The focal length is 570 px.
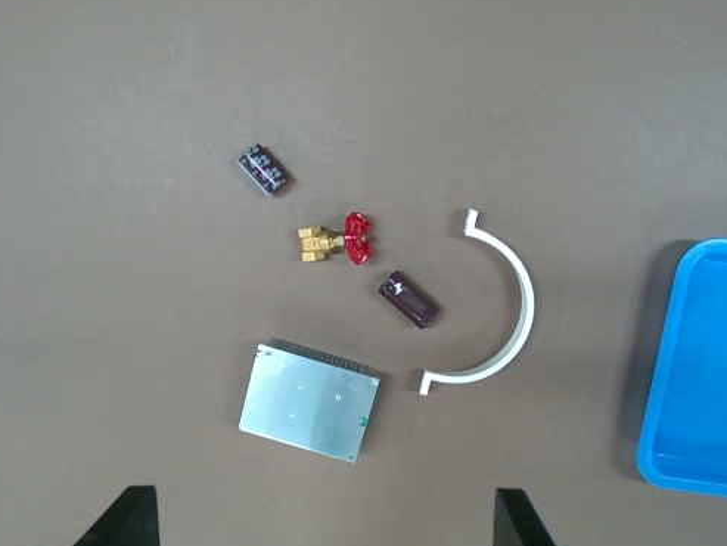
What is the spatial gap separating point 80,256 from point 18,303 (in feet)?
0.310

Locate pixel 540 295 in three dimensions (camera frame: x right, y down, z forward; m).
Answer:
(0.185, 0.024, 0.597)

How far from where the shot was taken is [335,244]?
0.580m

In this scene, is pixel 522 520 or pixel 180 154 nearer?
pixel 522 520

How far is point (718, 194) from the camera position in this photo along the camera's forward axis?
0.573 meters

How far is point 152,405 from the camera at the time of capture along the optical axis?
641 mm

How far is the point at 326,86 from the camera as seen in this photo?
0.585 m

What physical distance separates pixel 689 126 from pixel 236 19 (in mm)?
460

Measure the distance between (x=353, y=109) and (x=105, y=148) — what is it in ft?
0.869

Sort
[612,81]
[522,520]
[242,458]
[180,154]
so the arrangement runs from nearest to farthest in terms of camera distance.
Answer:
[522,520] < [612,81] < [180,154] < [242,458]

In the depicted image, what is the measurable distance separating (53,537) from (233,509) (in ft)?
0.756

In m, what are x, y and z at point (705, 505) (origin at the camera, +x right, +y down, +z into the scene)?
(0.378, 0.257, 0.615)

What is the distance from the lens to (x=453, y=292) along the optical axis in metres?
0.603

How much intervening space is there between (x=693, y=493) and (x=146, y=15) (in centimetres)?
77.1

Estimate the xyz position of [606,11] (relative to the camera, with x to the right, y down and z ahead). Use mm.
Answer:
(233, -251, 558)

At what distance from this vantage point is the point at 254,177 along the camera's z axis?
0.580 m

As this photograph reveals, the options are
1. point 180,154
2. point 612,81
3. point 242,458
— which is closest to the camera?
point 612,81

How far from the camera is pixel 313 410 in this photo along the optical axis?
590mm

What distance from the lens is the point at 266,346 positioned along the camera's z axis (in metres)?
0.585

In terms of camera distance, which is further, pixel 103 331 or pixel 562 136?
pixel 103 331

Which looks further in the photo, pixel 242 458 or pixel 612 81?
pixel 242 458

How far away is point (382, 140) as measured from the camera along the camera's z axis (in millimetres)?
588

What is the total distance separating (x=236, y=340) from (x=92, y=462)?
0.235 metres
